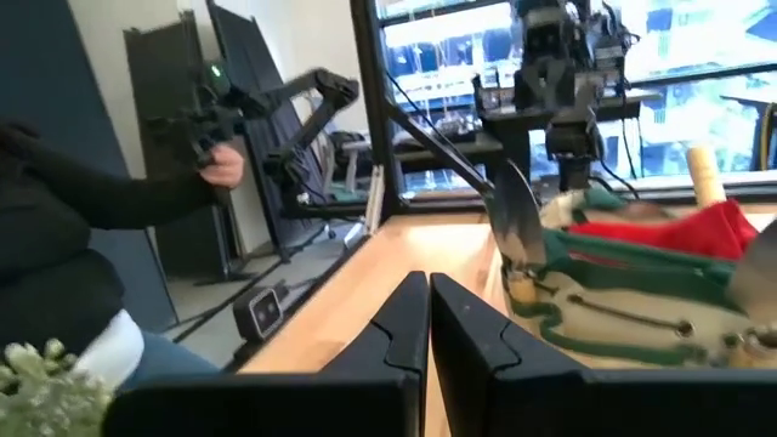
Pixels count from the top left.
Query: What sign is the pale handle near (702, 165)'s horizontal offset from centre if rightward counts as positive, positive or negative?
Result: Positive.
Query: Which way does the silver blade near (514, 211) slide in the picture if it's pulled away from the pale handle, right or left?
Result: Left.
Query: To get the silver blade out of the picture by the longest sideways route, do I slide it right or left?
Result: Left.
